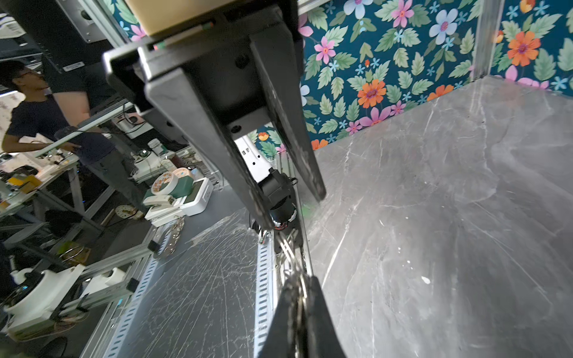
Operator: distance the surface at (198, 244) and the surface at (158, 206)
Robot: Roughly 25.4 centimeters in a straight line.
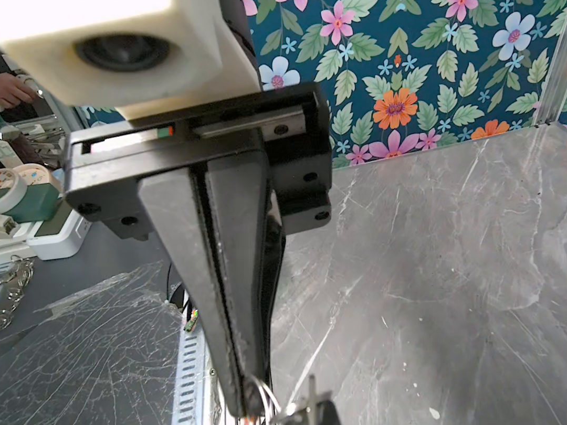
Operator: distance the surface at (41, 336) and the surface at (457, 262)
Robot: Roughly 66.5 centimeters in a straight line.
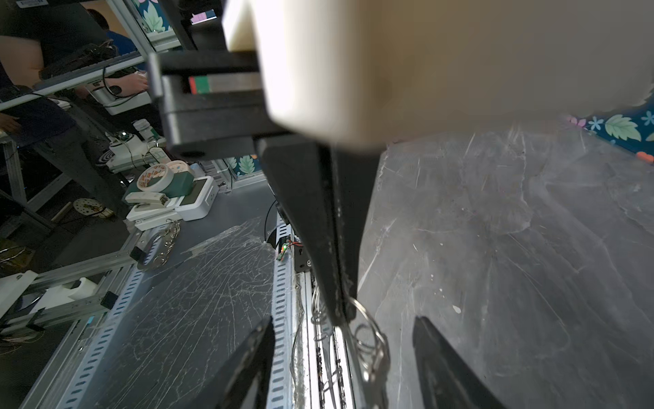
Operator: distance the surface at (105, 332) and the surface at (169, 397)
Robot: Roughly 24.0 centimeters in a straight line.
